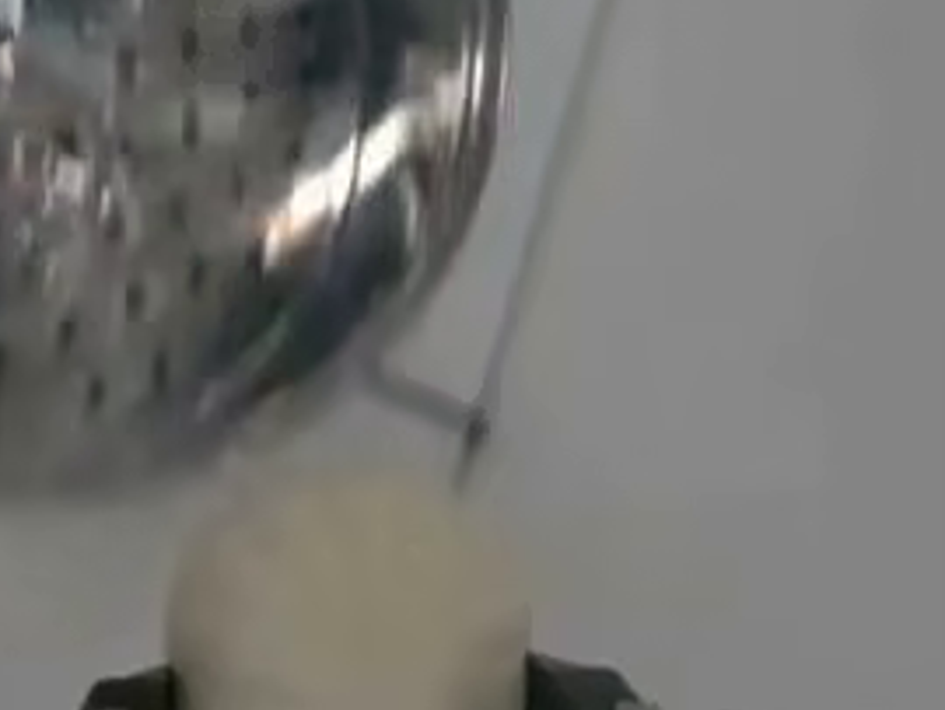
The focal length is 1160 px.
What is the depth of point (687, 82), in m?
0.58
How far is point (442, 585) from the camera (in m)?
0.24
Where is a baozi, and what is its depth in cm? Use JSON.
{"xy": [341, 627], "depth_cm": 23.2}
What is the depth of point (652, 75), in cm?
60.0
